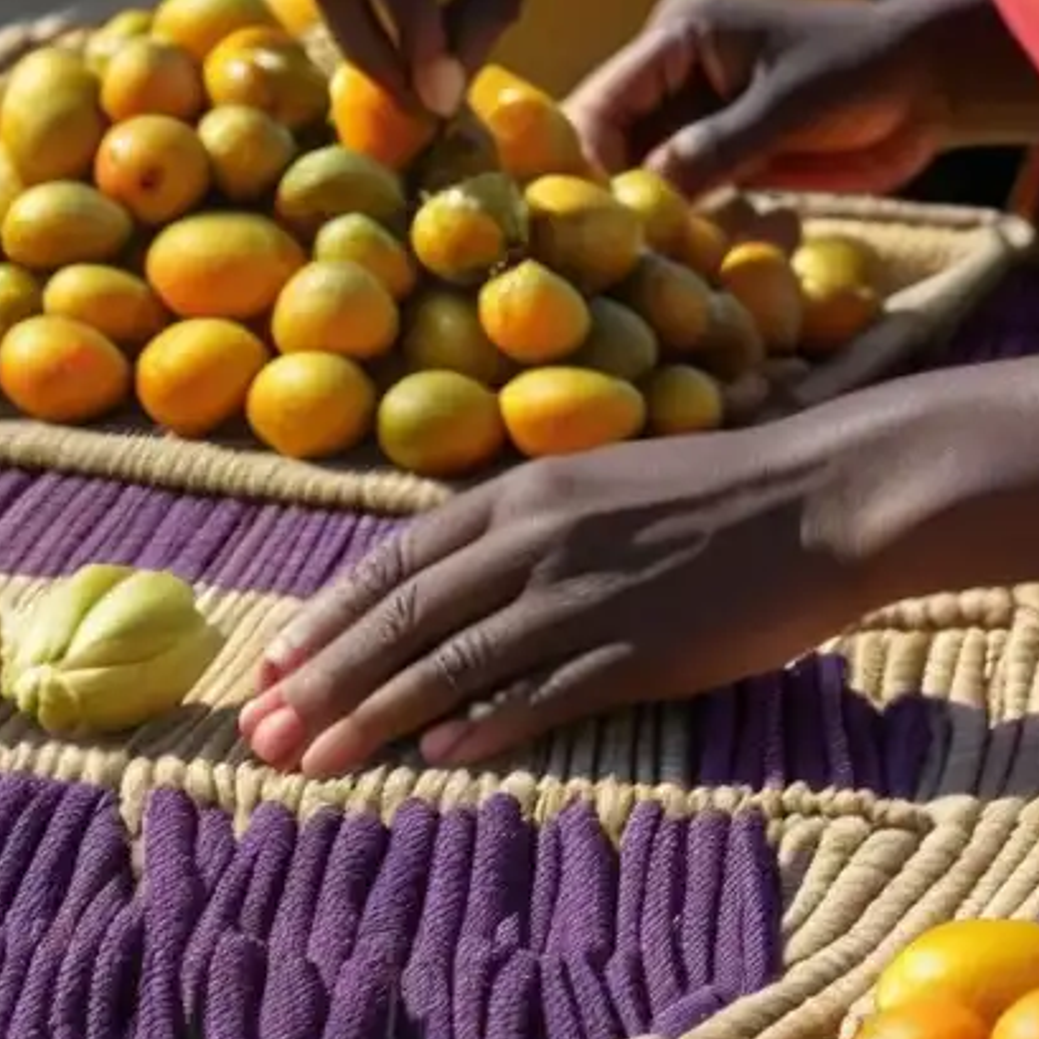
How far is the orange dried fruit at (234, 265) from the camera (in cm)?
236.3
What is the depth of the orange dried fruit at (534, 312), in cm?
225.8
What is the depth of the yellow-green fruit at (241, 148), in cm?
240.6
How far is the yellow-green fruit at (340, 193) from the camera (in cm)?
236.7
